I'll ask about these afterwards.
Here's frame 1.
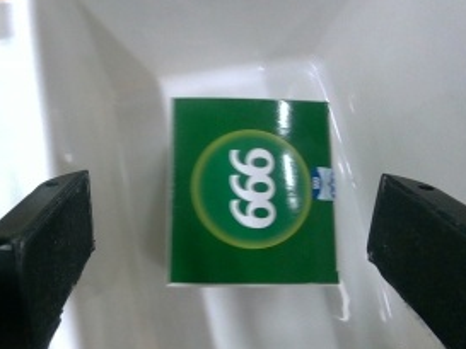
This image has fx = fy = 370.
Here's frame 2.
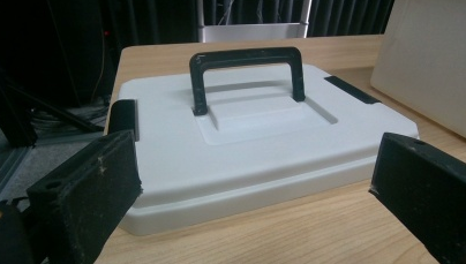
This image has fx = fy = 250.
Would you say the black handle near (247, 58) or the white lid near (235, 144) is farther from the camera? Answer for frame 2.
the black handle
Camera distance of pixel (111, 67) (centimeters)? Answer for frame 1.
about 22.2 cm
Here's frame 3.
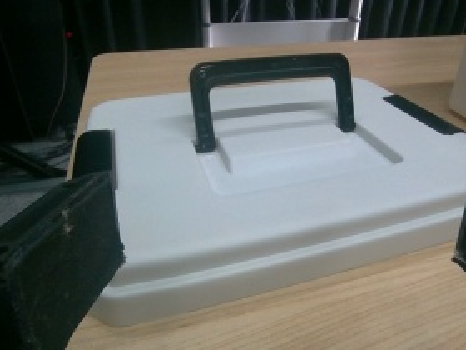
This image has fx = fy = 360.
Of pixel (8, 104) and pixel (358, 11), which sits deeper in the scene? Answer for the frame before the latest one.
pixel (358, 11)
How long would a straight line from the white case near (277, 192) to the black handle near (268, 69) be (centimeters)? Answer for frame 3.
about 8.2 cm
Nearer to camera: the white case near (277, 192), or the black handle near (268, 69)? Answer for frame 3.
the white case
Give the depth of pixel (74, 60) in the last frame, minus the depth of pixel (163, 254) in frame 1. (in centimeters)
112.0 cm
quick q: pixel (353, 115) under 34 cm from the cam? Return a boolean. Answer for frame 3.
true
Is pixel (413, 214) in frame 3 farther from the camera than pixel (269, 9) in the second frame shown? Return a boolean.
false
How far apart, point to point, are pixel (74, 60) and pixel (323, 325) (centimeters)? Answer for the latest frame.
about 144.0 cm
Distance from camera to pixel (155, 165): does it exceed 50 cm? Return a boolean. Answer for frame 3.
false
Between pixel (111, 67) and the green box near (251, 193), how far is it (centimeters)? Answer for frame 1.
about 12.3 cm
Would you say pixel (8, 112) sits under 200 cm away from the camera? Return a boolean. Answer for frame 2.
true
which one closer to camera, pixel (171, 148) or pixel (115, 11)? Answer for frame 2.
pixel (171, 148)
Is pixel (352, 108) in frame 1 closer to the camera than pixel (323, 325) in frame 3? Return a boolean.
false
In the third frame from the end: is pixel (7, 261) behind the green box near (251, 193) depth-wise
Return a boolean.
false
